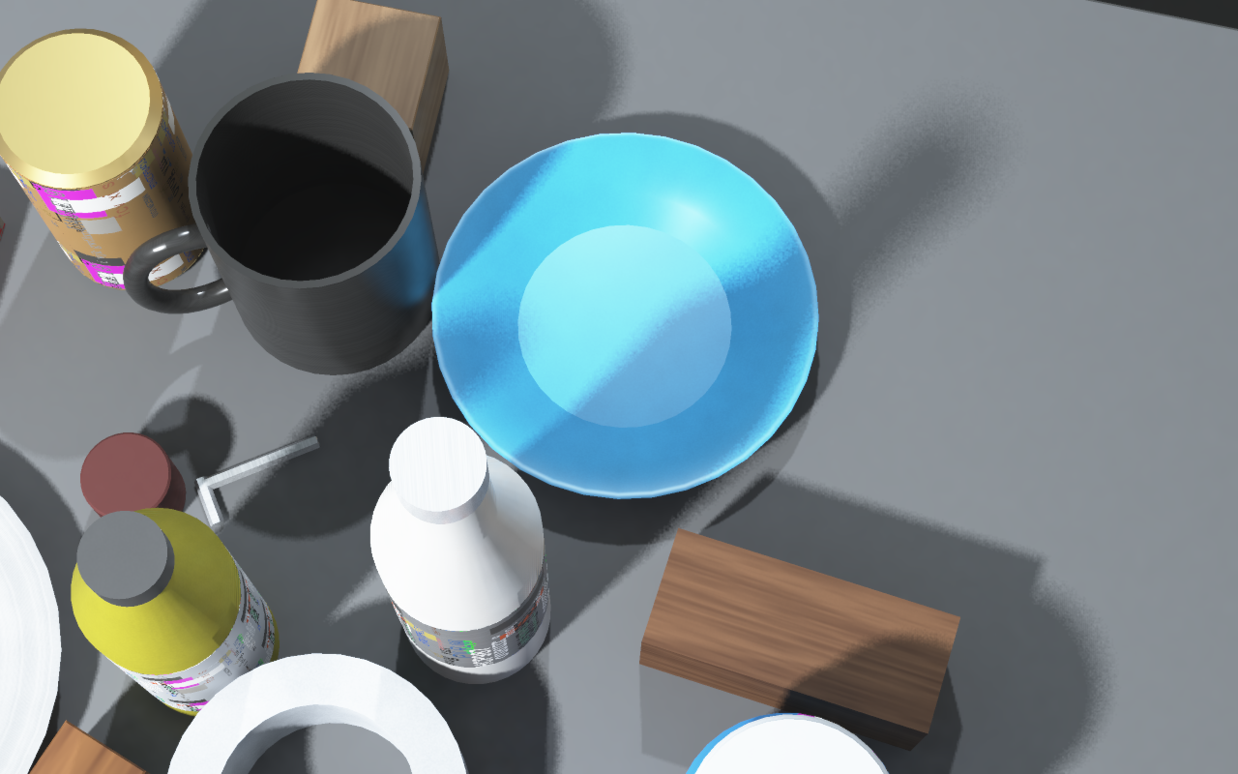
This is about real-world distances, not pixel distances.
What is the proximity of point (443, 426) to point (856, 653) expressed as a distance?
237 mm

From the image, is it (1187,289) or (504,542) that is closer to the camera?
(504,542)

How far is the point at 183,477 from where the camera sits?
90.6 cm

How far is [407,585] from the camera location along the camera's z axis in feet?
2.43

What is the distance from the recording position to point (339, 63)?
2.966 ft

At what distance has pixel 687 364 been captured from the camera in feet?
3.01

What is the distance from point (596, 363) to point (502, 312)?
4.5 cm

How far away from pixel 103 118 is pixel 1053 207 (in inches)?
15.84

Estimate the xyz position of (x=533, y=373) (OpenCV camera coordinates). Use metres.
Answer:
(-0.036, -0.005, 0.916)

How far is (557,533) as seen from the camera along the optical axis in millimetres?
900

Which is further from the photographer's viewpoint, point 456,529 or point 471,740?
point 471,740

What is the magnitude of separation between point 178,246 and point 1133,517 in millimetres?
403

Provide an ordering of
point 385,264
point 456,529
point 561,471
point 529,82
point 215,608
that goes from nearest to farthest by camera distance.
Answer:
point 456,529, point 215,608, point 385,264, point 561,471, point 529,82

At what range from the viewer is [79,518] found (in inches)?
35.44

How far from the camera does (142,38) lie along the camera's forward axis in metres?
0.96

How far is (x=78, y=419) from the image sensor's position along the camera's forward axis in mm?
913

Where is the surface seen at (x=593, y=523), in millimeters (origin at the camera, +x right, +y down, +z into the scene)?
(-11, 57, 902)
